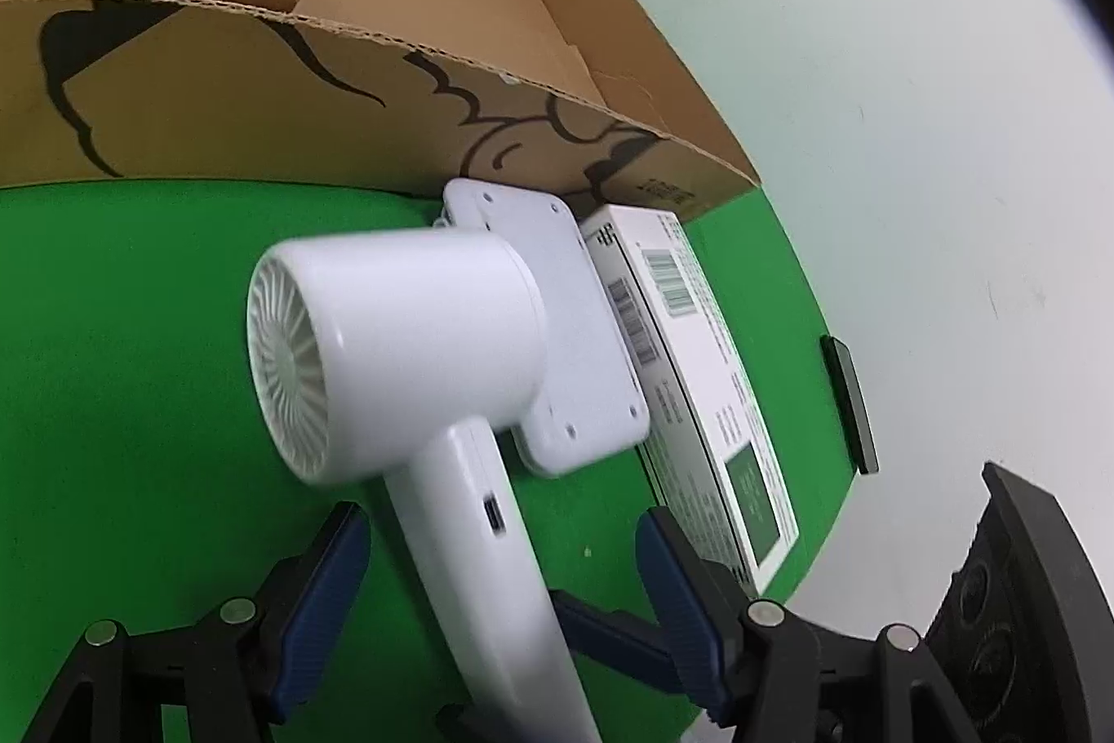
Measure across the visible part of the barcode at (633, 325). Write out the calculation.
True size ≈ 3.9 cm
Opposite edges: (614, 280), (649, 362)
Size in pixels = √((649 - 614)² + (362 - 280)²) = 89 px
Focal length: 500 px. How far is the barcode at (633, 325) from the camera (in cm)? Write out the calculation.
Distance = focal length × true size / size in pixels = 500 × 3.9 / 89 = 21.9 cm
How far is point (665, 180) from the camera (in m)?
0.22
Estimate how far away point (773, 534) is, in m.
0.21
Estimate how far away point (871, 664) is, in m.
0.05
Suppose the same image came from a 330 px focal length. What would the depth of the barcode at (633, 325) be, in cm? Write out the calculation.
Distance = focal length × true size / size in pixels = 330 × 3.9 / 89 = 14.5 cm
